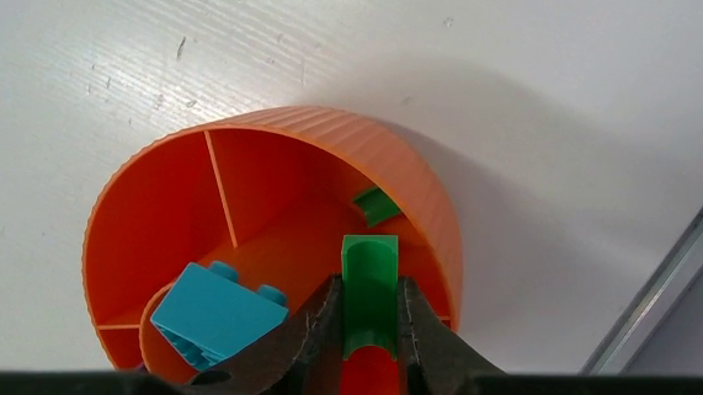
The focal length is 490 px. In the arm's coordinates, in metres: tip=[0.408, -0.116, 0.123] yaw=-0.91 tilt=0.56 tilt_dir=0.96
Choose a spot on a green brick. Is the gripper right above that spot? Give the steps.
Green brick: pixel (369, 277)
Spot straight below the gripper: (370, 285)
Error right in the image: about 0.001 m
Error up in the image: about 0.007 m
Image right, in the arm's axes = (cos(yaw), sin(yaw)) = (cos(-0.91), sin(-0.91)) = (0.614, -0.790)
Image up, in the arm's axes = (-sin(yaw), cos(yaw)) = (0.790, 0.614)
Move = error right * image right + error up * image up = 0.001 * (0.614, -0.790) + 0.007 * (0.790, 0.614) = (0.006, 0.004) m
Target = tip + move = (0.408, -0.116) + (0.006, 0.004) = (0.414, -0.112) m
Length of the move = sqrt(0.006^2 + 0.004^2) = 0.007 m
Lined up (within 0.02 m)? 0.007 < 0.02, so yes
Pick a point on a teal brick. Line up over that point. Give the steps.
Teal brick: pixel (218, 313)
Spot straight below the gripper: (370, 285)
Error right in the image: about -0.035 m
Error up in the image: about 0.002 m
Image right, in the arm's axes = (cos(yaw), sin(yaw)) = (cos(-0.91), sin(-0.91)) = (0.614, -0.790)
Image up, in the arm's axes = (-sin(yaw), cos(yaw)) = (0.790, 0.614)
Move = error right * image right + error up * image up = -0.035 * (0.614, -0.790) + 0.002 * (0.790, 0.614) = (-0.020, 0.029) m
Target = tip + move = (0.408, -0.116) + (-0.020, 0.029) = (0.388, -0.087) m
Length of the move = sqrt((-0.020)^2 + 0.029^2) = 0.035 m
Already lined up (within 0.02 m)? 0.035 >= 0.02, so no
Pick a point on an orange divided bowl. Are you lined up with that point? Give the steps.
Orange divided bowl: pixel (421, 197)
Spot straight below the gripper: (370, 285)
Error right in the image: about 0.011 m
Error up in the image: about 0.018 m
Image right, in the arm's axes = (cos(yaw), sin(yaw)) = (cos(-0.91), sin(-0.91)) = (0.614, -0.790)
Image up, in the arm's axes = (-sin(yaw), cos(yaw)) = (0.790, 0.614)
Move = error right * image right + error up * image up = 0.011 * (0.614, -0.790) + 0.018 * (0.790, 0.614) = (0.021, 0.002) m
Target = tip + move = (0.408, -0.116) + (0.021, 0.002) = (0.429, -0.114) m
Length of the move = sqrt(0.021^2 + 0.002^2) = 0.021 m
Lined up (within 0.02 m)? 0.021 >= 0.02, so no
